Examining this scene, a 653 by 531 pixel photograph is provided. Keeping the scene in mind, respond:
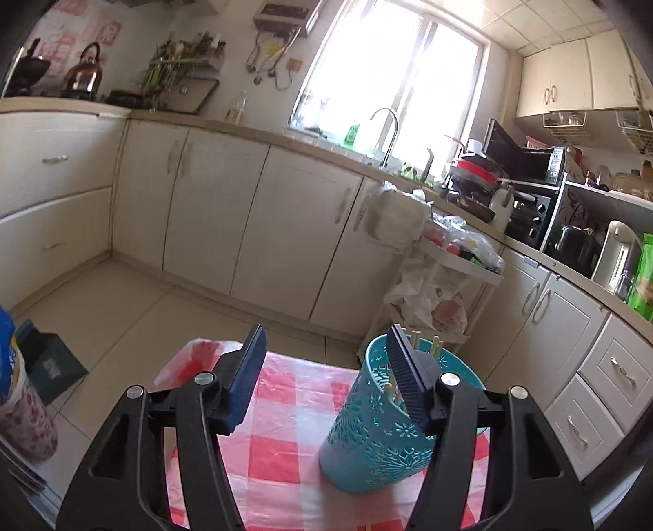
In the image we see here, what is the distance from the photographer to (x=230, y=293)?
3.551ft

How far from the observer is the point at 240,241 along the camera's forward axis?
992 mm

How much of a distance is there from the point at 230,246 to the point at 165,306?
0.405 m

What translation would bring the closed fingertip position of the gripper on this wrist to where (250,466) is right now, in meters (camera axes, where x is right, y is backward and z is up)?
(-0.077, -0.060, -0.174)

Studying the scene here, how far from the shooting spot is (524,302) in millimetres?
788

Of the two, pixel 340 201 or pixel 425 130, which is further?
pixel 425 130

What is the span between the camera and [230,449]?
7.87 inches

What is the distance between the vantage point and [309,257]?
101.7 cm

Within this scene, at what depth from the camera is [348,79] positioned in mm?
1296

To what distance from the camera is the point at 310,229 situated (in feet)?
3.200

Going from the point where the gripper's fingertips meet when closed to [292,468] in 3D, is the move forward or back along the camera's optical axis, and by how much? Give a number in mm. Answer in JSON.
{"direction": "forward", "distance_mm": 75}

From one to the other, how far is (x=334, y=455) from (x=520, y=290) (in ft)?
3.427

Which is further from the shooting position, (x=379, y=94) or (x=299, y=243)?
(x=379, y=94)

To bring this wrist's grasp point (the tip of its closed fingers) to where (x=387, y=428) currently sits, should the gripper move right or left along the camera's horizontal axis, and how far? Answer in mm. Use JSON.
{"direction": "right", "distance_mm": 44}

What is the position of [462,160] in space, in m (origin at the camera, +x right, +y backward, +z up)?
(0.775, -1.176, 0.591)

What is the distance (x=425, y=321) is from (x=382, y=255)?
0.323m

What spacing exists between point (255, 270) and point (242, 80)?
3.892ft

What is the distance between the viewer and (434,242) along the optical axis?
776 mm

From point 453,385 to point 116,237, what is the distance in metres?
1.462

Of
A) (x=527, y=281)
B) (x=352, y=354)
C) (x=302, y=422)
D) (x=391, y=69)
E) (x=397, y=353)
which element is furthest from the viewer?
(x=391, y=69)

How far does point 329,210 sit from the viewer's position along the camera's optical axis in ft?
3.114

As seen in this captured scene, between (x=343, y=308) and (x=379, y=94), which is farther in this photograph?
(x=379, y=94)

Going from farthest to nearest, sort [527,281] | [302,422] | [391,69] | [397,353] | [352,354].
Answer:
[391,69]
[352,354]
[527,281]
[302,422]
[397,353]

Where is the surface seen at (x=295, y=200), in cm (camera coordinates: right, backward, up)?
(-11.2, -93.6, 24.6)

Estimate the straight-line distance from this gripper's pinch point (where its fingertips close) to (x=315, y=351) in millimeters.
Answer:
1002

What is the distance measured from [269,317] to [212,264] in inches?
14.03

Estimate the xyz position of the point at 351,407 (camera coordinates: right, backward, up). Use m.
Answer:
(0.021, -0.177, -0.113)
